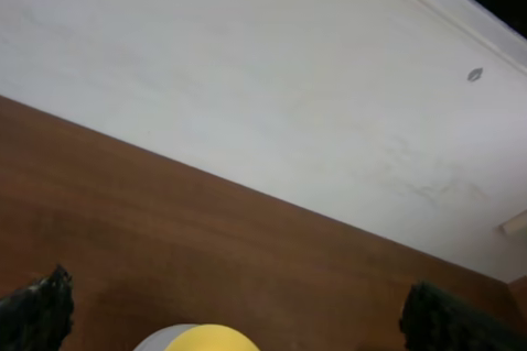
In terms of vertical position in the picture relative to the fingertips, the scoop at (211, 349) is further down.
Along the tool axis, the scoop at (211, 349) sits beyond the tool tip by 16 centimeters.
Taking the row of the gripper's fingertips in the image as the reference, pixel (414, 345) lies below it.
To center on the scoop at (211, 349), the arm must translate left.
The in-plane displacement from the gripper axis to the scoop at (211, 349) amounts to 3 centimeters to the left and 23 centimeters down.
